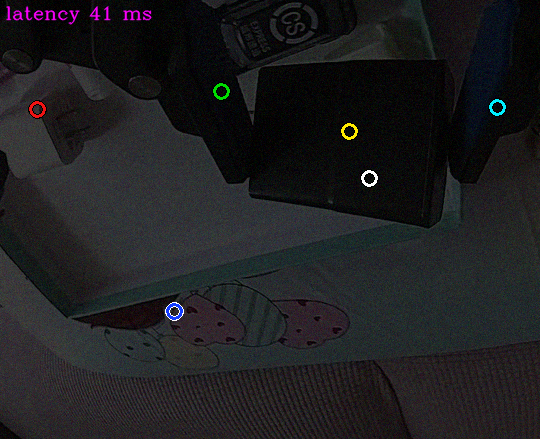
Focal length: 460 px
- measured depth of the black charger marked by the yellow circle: 0.11 m
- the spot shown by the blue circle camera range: 0.35 m
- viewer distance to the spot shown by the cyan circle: 0.08 m
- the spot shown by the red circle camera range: 0.22 m
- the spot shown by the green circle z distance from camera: 0.10 m
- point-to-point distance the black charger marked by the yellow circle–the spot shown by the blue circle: 0.28 m
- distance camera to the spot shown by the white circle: 0.11 m
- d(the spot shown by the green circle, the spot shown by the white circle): 0.04 m
